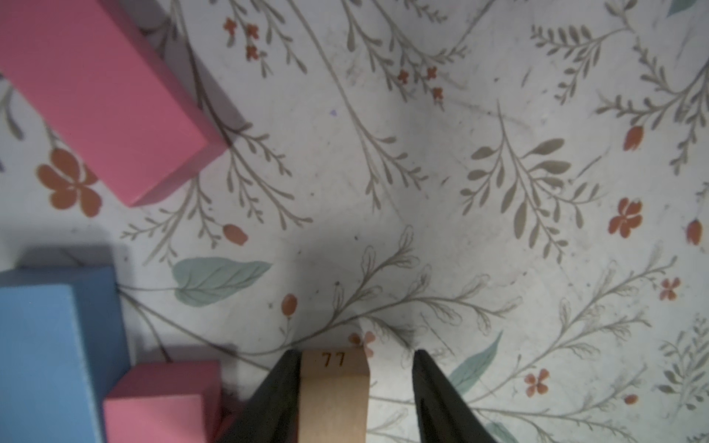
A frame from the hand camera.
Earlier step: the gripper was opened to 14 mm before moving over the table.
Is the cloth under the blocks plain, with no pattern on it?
No, it's patterned

Please tell me the depth of the long pink block at 100,96 as seen from the camera. (Unit: cm)
6.1

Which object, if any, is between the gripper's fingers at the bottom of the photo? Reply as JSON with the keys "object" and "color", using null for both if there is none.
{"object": "block", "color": "tan"}

So how far away from us is the tan block at 333,391 in this picture, in cm?
8.4

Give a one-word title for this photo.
Blocks

Roughly how far is the tan block at 333,391 from the shorter pink block at 161,402 in the actual scene, in cm?
5.3

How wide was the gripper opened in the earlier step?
14 mm

